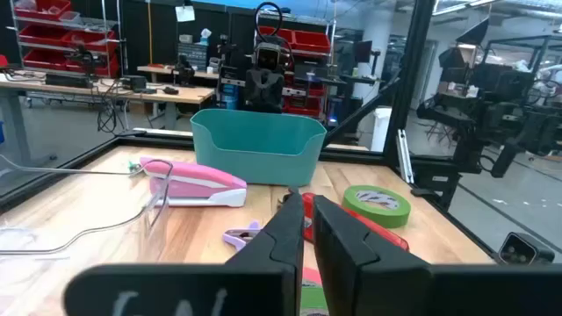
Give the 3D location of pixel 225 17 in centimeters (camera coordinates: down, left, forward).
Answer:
(-172.5, 70.3, 341.3)

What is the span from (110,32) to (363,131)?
4.268m

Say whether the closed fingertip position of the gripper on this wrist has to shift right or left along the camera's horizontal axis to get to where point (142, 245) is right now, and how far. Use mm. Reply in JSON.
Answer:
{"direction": "left", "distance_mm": 186}

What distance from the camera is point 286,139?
0.700 meters

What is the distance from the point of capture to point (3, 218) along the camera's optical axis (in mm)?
407

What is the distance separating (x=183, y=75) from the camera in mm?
2738

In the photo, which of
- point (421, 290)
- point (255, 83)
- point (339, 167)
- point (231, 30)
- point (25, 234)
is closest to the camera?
point (421, 290)

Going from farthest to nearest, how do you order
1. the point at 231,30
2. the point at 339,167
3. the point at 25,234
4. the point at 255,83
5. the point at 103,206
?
1. the point at 231,30
2. the point at 339,167
3. the point at 255,83
4. the point at 103,206
5. the point at 25,234

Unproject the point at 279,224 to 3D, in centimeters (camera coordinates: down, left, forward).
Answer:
(1.8, 0.1, 8.0)

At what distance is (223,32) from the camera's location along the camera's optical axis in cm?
344.0

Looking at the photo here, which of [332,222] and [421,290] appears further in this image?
[332,222]

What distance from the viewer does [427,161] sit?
2.465 feet

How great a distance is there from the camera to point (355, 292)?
0.205ft

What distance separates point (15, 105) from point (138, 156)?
2.386 metres

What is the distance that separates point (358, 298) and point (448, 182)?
2.684 feet

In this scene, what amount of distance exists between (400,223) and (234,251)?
0.290 m

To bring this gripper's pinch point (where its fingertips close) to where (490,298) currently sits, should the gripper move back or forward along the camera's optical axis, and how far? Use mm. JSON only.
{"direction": "back", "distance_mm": 75}

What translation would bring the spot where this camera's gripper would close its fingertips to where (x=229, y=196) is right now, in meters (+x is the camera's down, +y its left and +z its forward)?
(0.041, 0.102, 0.378)

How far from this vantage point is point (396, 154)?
769mm

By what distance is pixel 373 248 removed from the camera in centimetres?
6.5

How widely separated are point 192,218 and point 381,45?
4249mm

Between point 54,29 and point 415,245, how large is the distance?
4.862 meters

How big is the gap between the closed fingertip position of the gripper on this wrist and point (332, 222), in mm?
29

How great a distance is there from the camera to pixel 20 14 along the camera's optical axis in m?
3.383

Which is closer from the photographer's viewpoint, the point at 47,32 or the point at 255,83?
the point at 255,83

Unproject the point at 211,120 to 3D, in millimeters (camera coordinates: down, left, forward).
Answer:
(-93, 166, 655)

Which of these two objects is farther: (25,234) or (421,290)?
(25,234)
